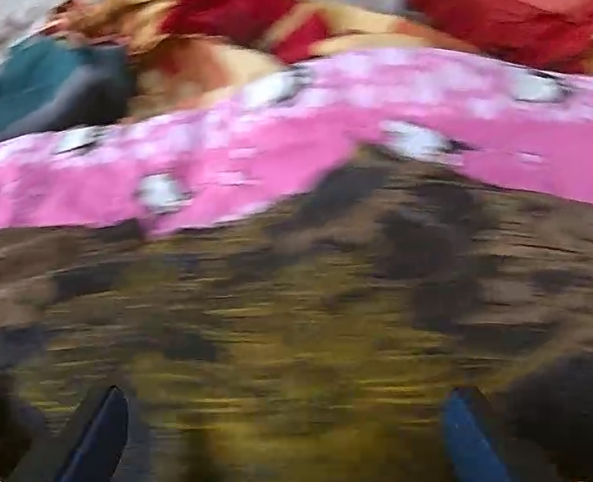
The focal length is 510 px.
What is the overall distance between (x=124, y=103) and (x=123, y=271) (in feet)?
1.224

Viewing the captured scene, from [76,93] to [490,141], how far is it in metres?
0.395

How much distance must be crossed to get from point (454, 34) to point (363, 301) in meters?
0.496

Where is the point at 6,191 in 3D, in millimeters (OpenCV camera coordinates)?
(-238, -42, 363)

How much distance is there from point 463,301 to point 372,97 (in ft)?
0.608

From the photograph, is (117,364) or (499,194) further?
(499,194)

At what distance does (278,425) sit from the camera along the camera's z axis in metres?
0.142

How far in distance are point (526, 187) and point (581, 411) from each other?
0.587ft

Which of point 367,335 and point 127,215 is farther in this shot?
point 127,215

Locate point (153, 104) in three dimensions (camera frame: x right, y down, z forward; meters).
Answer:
(-0.164, -0.158, 0.549)

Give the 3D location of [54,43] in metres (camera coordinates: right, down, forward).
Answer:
(-0.309, -0.256, 0.557)

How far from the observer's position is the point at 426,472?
0.125 meters

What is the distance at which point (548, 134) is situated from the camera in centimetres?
29.2

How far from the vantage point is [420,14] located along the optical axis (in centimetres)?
56.6

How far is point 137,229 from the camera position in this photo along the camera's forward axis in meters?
0.281

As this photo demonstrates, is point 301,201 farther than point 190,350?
Yes

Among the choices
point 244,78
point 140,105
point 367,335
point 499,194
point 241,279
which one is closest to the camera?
point 367,335

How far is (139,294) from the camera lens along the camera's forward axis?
0.674ft

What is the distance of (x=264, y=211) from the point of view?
10.33 inches

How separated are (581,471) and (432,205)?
0.143 meters

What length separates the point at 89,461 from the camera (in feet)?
0.283

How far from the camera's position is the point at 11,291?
8.49 inches

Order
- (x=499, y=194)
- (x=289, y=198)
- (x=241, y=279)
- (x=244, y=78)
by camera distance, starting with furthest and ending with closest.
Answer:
(x=244, y=78)
(x=289, y=198)
(x=499, y=194)
(x=241, y=279)
